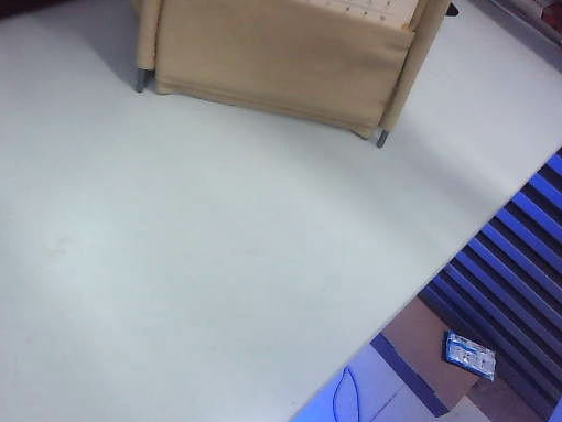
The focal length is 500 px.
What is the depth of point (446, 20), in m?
0.53
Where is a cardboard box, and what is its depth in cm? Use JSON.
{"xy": [439, 356], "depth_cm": 125.2}
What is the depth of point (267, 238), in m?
0.31
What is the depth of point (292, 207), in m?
0.33
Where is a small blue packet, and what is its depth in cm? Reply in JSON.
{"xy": [469, 356], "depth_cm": 124.5}
